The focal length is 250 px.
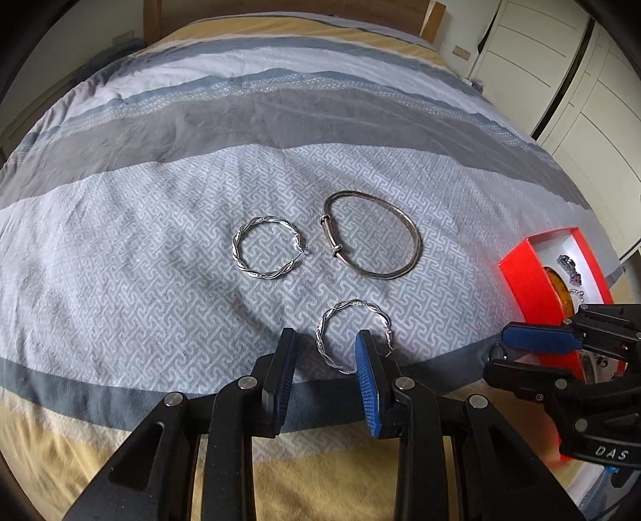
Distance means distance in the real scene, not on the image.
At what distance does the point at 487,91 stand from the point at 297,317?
2129 mm

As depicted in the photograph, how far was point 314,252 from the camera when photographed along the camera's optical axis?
138mm

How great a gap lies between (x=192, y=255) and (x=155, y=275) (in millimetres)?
25

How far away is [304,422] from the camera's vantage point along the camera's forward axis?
9.7cm

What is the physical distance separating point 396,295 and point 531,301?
0.118 m

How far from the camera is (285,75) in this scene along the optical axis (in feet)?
0.958

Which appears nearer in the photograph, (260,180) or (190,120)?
(260,180)

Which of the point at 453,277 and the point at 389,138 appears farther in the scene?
the point at 389,138

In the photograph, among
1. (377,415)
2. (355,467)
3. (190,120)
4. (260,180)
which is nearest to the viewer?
(377,415)

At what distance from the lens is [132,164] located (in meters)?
0.156

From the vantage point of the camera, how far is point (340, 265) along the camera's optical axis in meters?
0.138

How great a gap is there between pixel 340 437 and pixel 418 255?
4.60 inches

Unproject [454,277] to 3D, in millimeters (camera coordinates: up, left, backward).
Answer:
(-3, -83, -145)

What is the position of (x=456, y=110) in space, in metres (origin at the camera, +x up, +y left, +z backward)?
(0.339, -0.269, -0.379)

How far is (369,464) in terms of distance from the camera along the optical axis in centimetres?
9.0

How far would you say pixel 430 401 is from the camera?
0.219ft

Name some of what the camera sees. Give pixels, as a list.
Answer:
- wooden headboard (280, 5)
- large silver bangle (373, 236)

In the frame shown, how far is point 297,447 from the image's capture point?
0.298 ft
